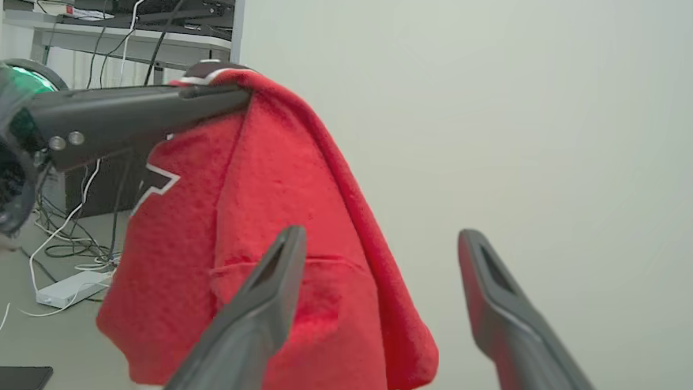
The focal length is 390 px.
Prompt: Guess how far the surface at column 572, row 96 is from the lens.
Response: 58.0 cm

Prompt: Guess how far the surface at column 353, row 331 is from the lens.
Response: 14.2 cm

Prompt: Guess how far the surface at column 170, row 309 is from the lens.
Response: 15.8 cm

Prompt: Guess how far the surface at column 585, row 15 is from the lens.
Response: 56.2 cm

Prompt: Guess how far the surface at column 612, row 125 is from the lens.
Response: 55.6 cm

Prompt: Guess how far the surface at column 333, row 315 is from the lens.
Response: 14.1 cm

